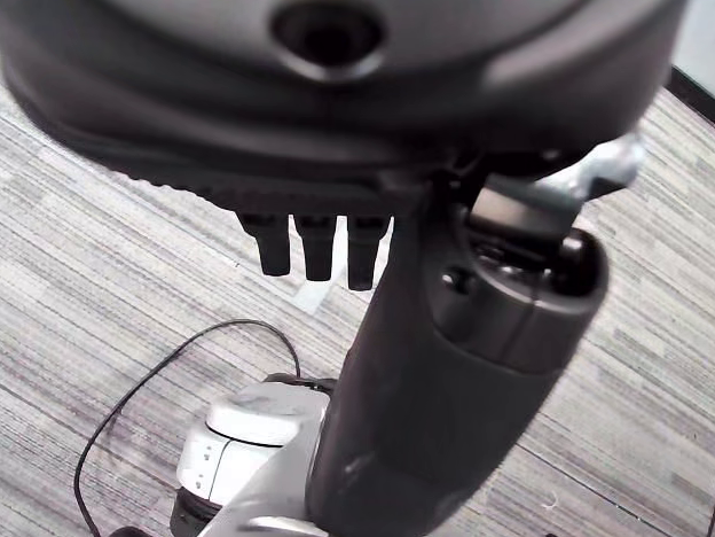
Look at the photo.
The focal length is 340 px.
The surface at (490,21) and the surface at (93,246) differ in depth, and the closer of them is the surface at (490,21).
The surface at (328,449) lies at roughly 4 in from the camera.
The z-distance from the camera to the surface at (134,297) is 23 in.
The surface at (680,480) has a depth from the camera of 28 in.
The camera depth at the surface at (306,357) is 24 in.
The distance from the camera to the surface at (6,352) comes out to 21 in.
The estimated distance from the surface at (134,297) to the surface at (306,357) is 12 in.
